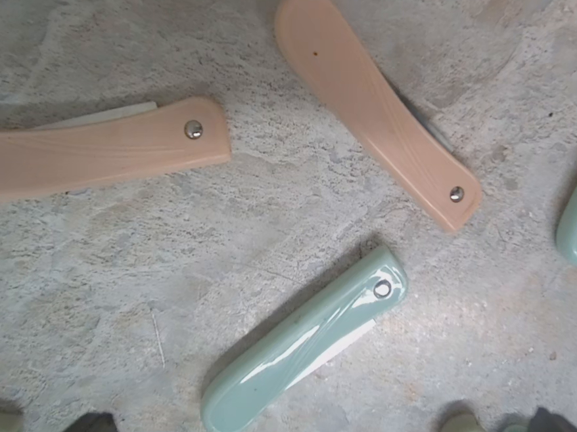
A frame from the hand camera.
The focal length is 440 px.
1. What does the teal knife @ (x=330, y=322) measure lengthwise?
Maybe 3.7 in.
